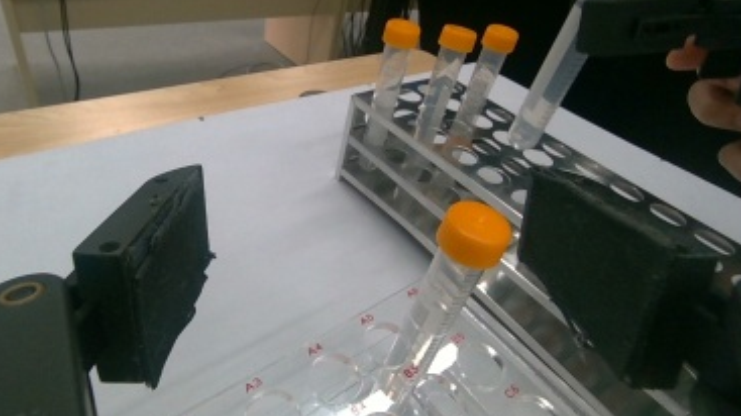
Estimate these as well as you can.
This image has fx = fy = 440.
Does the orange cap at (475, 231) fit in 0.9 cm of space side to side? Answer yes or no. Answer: no
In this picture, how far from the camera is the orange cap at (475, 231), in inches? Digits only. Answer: 5.3
